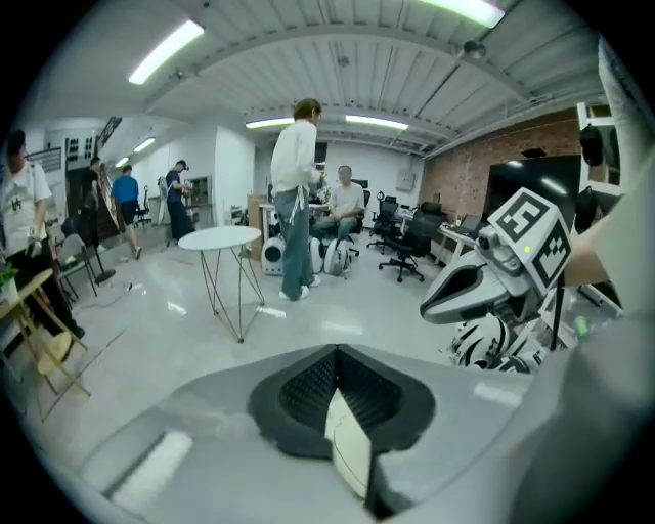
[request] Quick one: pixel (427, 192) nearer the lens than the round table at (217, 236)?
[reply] Nope.
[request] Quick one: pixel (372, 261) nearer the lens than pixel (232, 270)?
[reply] Nope.
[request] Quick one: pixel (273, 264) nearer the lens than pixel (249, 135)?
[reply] Yep.
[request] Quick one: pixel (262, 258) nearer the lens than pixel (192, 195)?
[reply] Yep.
